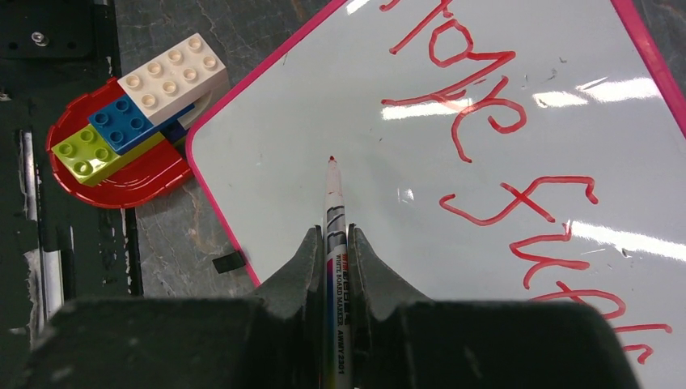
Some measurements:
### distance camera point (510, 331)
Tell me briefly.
About 1.3 inches from the camera.

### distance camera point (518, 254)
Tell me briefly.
About 7.8 inches from the camera.

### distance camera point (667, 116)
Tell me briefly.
About 6.3 inches from the camera.

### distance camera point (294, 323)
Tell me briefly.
About 2.4 inches from the camera.

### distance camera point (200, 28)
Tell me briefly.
About 12.7 inches from the camera.

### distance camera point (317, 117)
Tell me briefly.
About 9.2 inches from the camera.

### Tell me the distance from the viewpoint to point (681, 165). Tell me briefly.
Point (681, 165) sits about 6.4 inches away.

